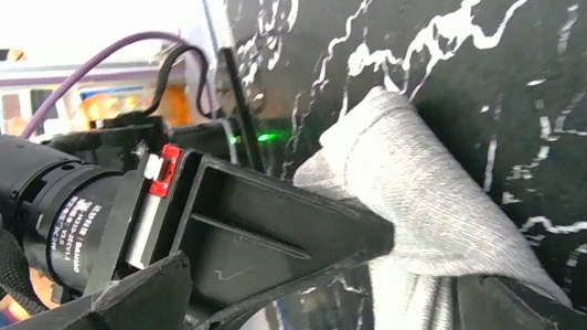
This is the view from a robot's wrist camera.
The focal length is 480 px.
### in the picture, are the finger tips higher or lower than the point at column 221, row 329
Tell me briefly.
The finger tips are higher in the picture.

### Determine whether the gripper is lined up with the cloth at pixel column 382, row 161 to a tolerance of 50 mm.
yep

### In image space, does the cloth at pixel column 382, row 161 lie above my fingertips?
Yep.

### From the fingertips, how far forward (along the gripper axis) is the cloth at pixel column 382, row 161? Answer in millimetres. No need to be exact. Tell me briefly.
The cloth at pixel column 382, row 161: 38 mm.

